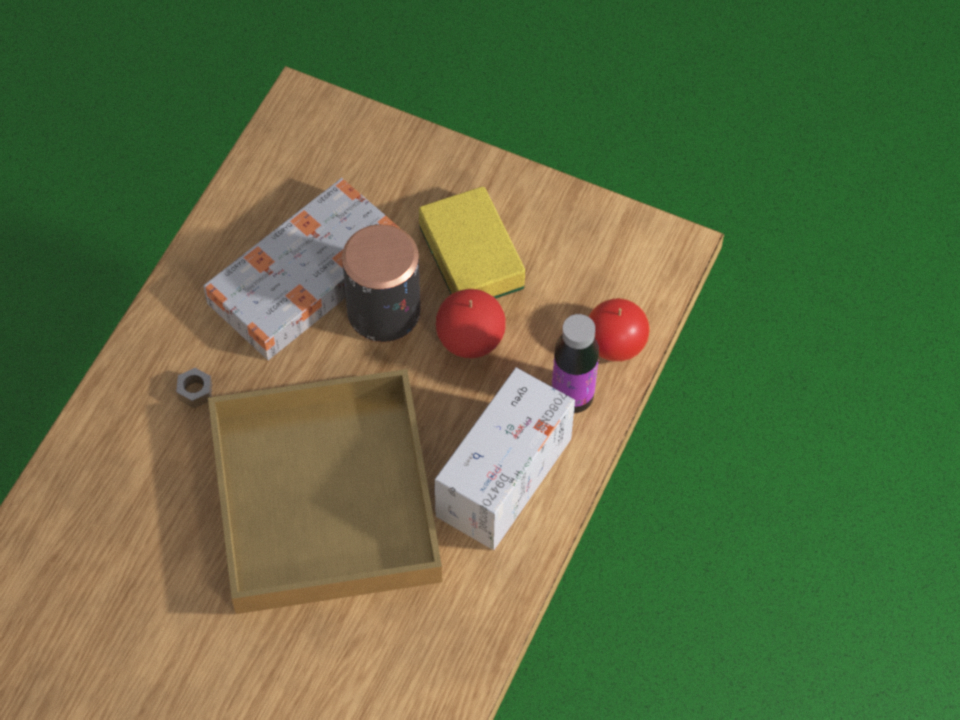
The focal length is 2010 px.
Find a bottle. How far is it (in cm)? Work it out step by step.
Position in the image: (576, 361)
Opposite edges: (554, 362), (597, 365)
Size in the image = √((597 - 554)² + (365 - 362)²) = 43 px
Real size ≈ 4.1 cm
Distance = focal length × real size / size in the image = 2010 × 4.1 / 43 = 191.7 cm
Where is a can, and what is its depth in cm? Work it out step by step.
Position in the image: (382, 282)
Opposite edges: (345, 284), (419, 281)
Size in the image = √((419 - 345)² + (284 - 281)²) = 74 px
Real size ≈ 7.2 cm
Distance = focal length × real size / size in the image = 2010 × 7.2 / 74 = 195.6 cm
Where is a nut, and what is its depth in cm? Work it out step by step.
Position in the image: (189, 380)
Opposite edges: (194, 368), (194, 407)
Size in the image = 407 - 368 = 39 px
Real size ≈ 4.0 cm
Distance = focal length × real size / size in the image = 2010 × 4.0 / 39 = 206.2 cm
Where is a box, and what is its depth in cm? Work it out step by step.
Position in the image: (504, 458)
Opposite edges: (455, 527), (551, 388)
Size in the image = √((551 - 455)² + (527 - 388)²) = 169 px
Real size ≈ 16.0 cm
Distance = focal length × real size / size in the image = 2010 × 16.0 / 169 = 190.3 cm
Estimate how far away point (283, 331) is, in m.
1.987
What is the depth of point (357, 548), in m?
1.900
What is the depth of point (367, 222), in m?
2.044
